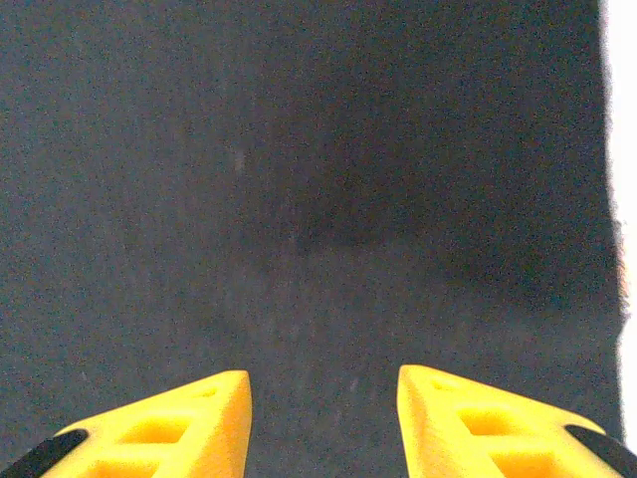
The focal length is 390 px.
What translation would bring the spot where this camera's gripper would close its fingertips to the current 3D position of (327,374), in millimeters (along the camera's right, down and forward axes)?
(2, 12, 42)

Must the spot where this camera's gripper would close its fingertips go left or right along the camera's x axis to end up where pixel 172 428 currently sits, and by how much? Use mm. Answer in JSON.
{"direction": "left", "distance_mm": 29}

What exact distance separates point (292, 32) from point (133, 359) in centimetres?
13.5

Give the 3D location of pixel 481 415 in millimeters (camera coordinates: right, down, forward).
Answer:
(30, 33, 71)

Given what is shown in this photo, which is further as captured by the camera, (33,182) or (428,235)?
(33,182)

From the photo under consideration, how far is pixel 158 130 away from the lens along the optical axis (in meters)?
0.14

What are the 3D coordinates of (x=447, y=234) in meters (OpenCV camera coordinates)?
(0.039, -0.002, 0.118)

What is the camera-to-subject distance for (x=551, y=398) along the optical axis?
0.389 feet

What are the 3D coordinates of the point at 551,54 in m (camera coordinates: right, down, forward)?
(0.063, -0.050, 0.104)

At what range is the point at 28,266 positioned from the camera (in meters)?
0.16

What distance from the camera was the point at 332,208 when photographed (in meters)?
0.12

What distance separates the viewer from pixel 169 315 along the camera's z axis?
0.15 metres

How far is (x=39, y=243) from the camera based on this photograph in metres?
0.16

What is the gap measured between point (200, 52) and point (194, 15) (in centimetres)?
1.2

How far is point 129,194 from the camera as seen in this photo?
0.467ft

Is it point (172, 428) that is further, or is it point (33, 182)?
point (33, 182)

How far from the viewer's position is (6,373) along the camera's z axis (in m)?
0.17

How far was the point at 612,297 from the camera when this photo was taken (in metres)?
0.11

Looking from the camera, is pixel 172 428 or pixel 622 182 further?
pixel 622 182

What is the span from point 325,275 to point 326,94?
5.8cm

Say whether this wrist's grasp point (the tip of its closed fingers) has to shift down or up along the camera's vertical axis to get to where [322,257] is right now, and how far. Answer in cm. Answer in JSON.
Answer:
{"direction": "up", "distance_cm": 2.9}

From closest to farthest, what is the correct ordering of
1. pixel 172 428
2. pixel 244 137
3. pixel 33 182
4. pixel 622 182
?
pixel 172 428 < pixel 622 182 < pixel 244 137 < pixel 33 182

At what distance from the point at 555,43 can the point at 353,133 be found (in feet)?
0.19

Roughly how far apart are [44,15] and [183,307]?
11.6 centimetres

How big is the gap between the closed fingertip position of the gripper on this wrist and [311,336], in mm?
42

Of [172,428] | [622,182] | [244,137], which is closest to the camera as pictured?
[172,428]

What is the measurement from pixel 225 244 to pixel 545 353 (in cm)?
10.9
